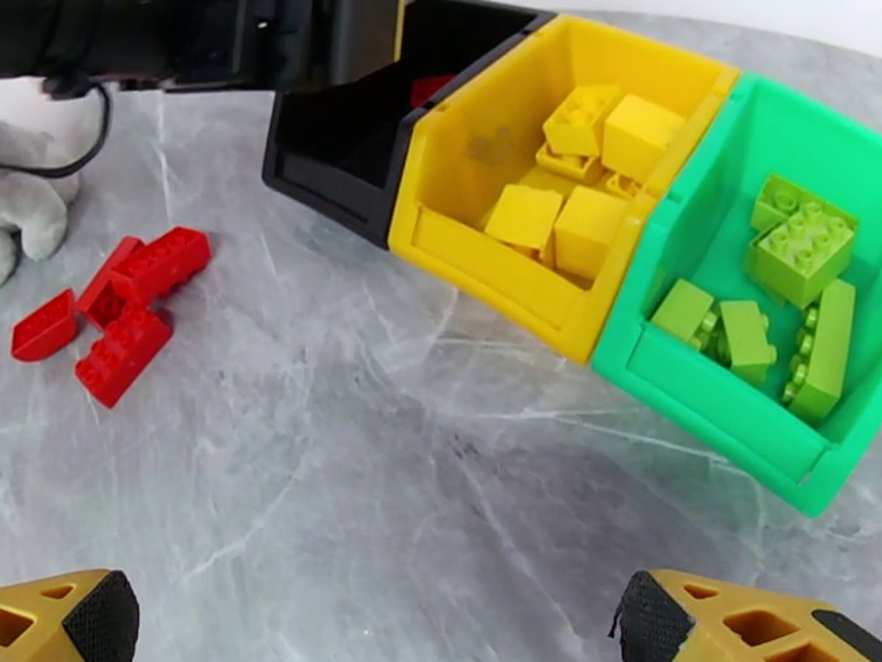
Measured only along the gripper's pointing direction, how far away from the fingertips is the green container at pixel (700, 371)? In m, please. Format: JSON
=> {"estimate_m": 0.104}
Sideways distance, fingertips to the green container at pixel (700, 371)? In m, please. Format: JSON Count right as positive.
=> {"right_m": 0.121}
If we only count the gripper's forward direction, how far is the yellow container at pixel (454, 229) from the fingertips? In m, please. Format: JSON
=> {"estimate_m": 0.200}
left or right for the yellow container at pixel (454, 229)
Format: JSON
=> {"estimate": "right"}
